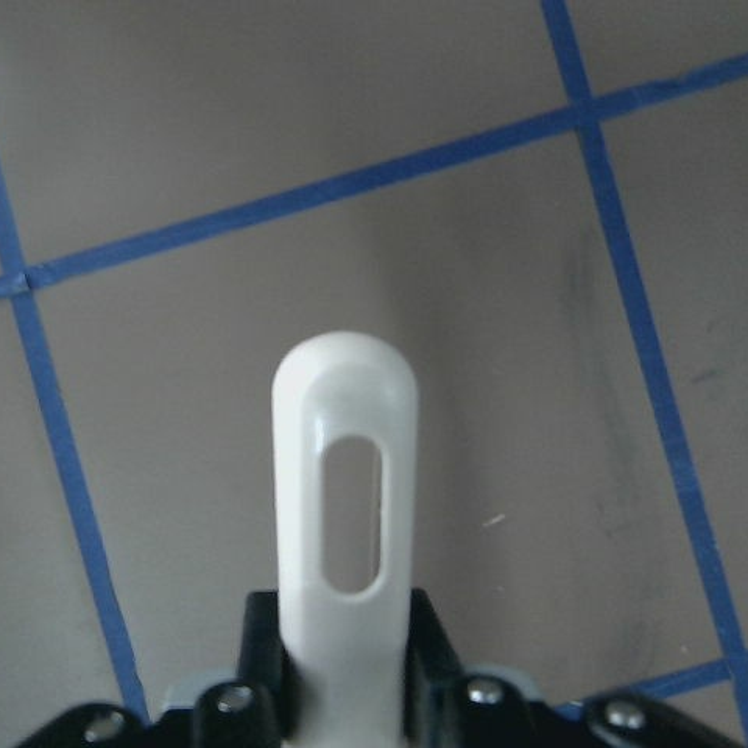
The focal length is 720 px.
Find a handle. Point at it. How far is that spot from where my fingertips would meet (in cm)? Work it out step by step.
Where the fingertips would meet: pixel (337, 637), depth ~ 16.0 cm
Handle: pixel (345, 385), depth ~ 12.5 cm
Forward = object depth - fingertip depth = 12.5 - 16.0 = -3.5 cm
Right of the fingertips ~ -0.1 cm
Down from the fingertips ~ -5.6 cm
Distance = sqrt(forward**2 + right**2 + down**2) = sqrt((-3.5)**2 + (-0.1)**2 + (-5.6)**2) = 6.6 cm
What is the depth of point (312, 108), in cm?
29.8
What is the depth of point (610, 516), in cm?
29.8
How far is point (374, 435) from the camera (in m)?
0.127
